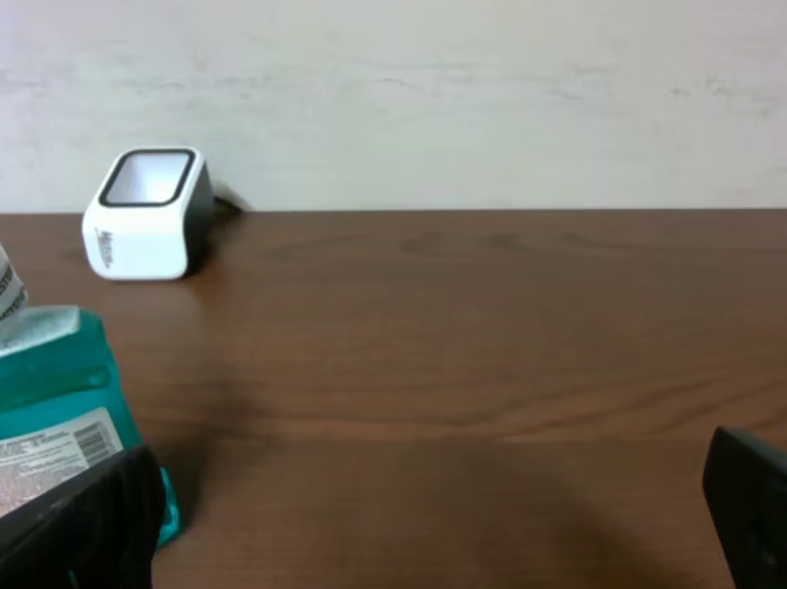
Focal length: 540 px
[request] Could you work out how far sideways the hand needs to shift to line up with the blue bottle? A rough figure will do.
[reply] 15 cm to the left
[request] fingertips to the blue bottle, forward component along the gripper's pointing direction only? A rough figure will do.
[reply] 9 cm
